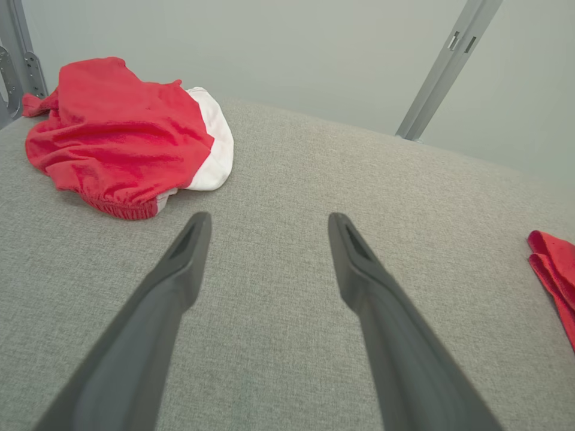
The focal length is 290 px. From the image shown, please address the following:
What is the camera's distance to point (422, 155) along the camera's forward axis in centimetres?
43.6

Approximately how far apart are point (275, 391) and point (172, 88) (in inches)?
14.20

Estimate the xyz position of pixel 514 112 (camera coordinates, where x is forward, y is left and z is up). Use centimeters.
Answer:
(76.7, -57.7, 26.3)

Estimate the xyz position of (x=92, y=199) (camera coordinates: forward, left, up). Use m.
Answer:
(0.207, 0.148, 0.012)

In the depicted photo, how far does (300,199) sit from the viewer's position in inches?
11.26

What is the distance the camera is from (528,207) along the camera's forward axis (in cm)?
39.4

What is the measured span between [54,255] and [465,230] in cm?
37.1

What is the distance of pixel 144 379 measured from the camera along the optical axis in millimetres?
59

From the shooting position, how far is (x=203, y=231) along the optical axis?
0.093 metres

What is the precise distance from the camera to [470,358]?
220mm

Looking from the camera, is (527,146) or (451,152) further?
(527,146)

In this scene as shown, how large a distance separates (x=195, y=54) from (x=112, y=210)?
1.956 ft

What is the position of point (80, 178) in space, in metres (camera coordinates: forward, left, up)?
(0.207, 0.158, 0.029)

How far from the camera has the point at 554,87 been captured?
72.1 cm

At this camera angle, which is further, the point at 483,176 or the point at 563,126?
the point at 563,126

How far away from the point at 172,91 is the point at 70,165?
19.6cm

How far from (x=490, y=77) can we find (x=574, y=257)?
0.593 meters

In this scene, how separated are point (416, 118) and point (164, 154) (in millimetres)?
731

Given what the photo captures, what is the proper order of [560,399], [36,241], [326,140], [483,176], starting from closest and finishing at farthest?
[36,241] → [560,399] → [326,140] → [483,176]

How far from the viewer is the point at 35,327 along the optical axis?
15.9 cm

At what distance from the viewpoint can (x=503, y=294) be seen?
267 mm

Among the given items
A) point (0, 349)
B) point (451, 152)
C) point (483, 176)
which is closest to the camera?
point (0, 349)
